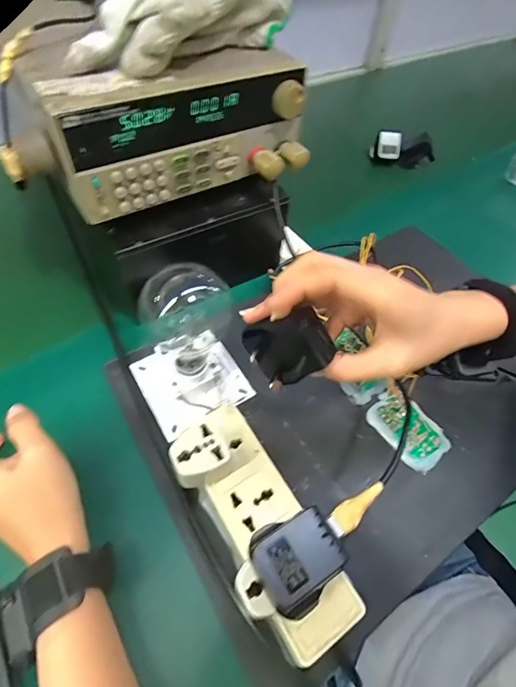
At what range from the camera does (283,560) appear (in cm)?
22.3

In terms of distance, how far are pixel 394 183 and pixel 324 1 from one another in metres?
0.72

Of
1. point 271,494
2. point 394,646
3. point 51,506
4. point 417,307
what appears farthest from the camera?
point 394,646

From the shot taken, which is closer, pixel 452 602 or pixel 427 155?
pixel 452 602

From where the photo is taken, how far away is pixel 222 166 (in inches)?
13.16

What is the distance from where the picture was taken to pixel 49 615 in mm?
230

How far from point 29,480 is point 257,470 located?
0.506 ft

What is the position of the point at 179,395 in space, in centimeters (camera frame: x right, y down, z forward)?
(-7.2, 4.7, 35.9)

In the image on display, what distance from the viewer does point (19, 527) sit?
25.3 centimetres

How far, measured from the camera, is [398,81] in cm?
101.9

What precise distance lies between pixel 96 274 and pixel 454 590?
1.620ft

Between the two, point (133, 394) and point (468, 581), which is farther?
point (468, 581)

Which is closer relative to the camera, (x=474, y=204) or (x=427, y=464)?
(x=427, y=464)

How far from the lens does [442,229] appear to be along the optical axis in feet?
2.28

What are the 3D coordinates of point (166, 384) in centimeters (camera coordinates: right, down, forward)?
(-8.5, 3.7, 36.5)

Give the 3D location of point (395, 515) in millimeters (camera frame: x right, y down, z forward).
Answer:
(110, 137, 322)

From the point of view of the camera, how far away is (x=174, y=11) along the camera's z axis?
24.7 centimetres

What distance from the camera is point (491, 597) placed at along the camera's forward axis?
37.9cm

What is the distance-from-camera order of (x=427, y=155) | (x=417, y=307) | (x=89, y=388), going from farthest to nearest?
(x=427, y=155) → (x=89, y=388) → (x=417, y=307)

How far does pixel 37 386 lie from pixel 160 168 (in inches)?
11.44

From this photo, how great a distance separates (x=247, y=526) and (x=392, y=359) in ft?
0.51

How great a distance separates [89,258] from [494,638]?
1.657 feet

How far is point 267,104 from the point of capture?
1.053ft
